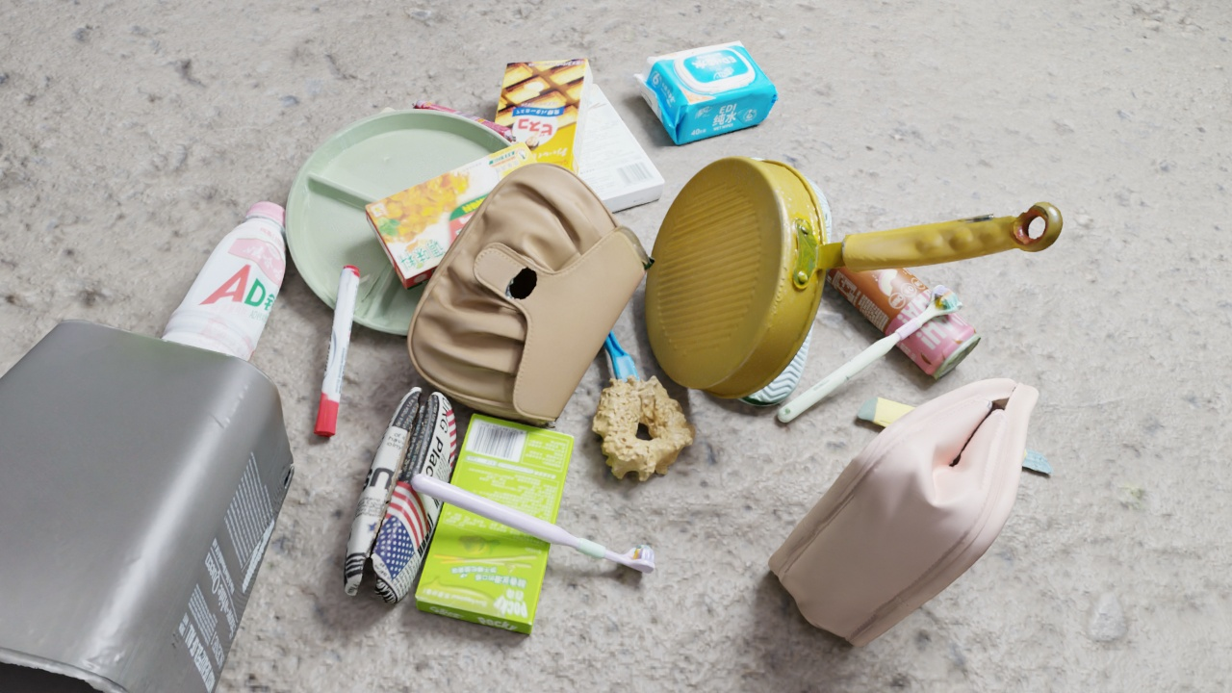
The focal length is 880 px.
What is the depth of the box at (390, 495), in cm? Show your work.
Opposite edges: (437, 392), (376, 592)
Real size across the line of sight: about 15.3 cm
Apparent size = sqrt((437 - 376)^2 + (592 - 392)^2) = 209 px
Depth = focal length * real size / apparent size = 880 * 15.3 / 209 = 64.4 cm
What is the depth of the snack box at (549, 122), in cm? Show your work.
Opposite edges: (574, 59), (574, 172)
Real size across the line of sight: about 11.2 cm
Apparent size = 172 - 59 = 113 px
Depth = focal length * real size / apparent size = 880 * 11.2 / 113 = 87.2 cm
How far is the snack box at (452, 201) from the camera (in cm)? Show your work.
Opposite edges: (372, 228), (535, 160)
Real size across the line of sight: about 15.5 cm
Apparent size = sqrt((535 - 372)^2 + (228 - 160)^2) = 177 px
Depth = focal length * real size / apparent size = 880 * 15.5 / 177 = 77.1 cm
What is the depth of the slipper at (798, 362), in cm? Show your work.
Opposite edges: (825, 195), (758, 406)
Real size across the line of sight: about 20.3 cm
Apparent size = sqrt((825 - 758)^2 + (406 - 195)^2) = 221 px
Depth = focal length * real size / apparent size = 880 * 20.3 / 221 = 80.8 cm
